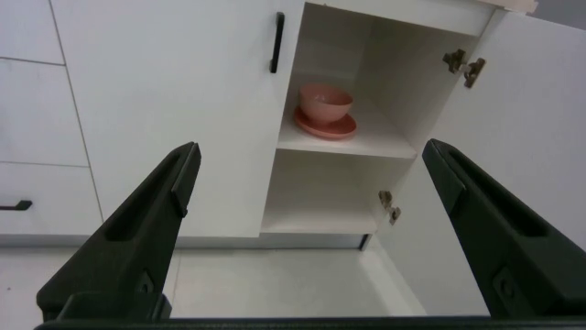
In this image, the depth of the spot at pixel (327, 140) is roughly 71.1 centimetres.
The camera sees the spot at pixel (391, 175) at a depth of 83.7 centimetres.
The distance from the camera to the spot at pixel (305, 214) minus the distance to the spot at pixel (329, 141) comes out to 17.1 centimetres.
